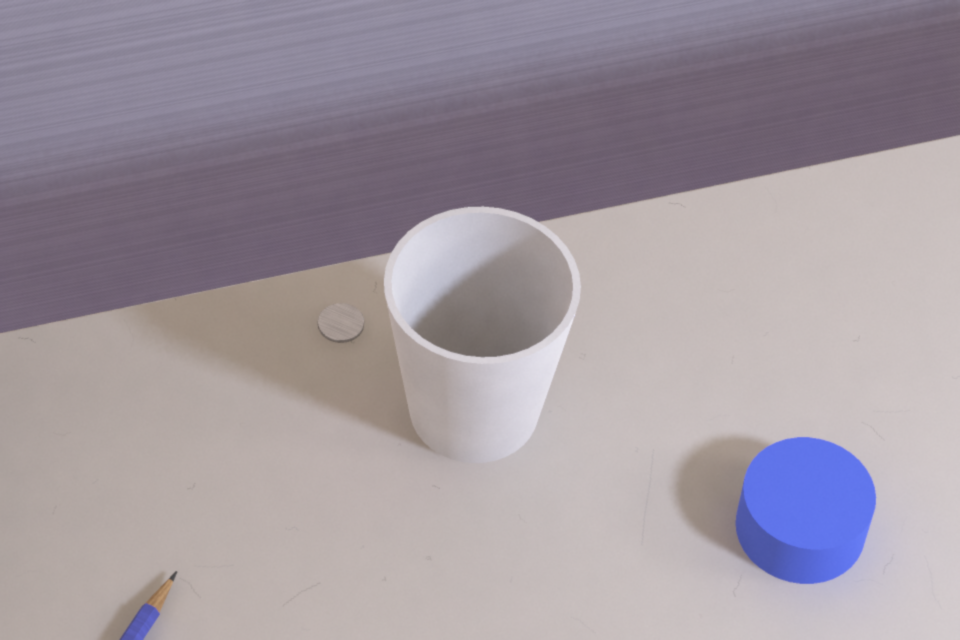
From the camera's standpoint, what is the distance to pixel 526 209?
168.4 cm

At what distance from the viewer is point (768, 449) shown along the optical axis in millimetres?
1027

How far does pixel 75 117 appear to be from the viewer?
1488 mm

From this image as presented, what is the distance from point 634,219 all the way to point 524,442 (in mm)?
131

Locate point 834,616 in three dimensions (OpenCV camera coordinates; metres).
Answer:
(0.140, 0.117, 1.013)

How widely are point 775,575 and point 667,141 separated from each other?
684mm

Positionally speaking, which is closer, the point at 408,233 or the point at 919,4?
the point at 408,233

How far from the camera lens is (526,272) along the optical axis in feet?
3.385

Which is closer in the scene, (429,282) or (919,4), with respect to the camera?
(429,282)

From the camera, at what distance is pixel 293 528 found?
3.370 ft

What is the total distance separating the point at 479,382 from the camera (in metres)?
0.986

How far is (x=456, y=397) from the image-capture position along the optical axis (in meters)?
1.000

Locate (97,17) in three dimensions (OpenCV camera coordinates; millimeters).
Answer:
(-214, -169, 1428)

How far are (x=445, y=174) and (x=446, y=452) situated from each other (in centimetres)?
60.2

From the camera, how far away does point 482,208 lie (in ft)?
3.339

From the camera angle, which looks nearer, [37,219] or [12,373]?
[12,373]

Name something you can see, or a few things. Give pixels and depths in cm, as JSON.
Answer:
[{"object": "cylinder", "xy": [805, 510], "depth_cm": 101.0}, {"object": "coin", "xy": [340, 323], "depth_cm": 108.6}]

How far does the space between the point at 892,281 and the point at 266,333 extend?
0.273m
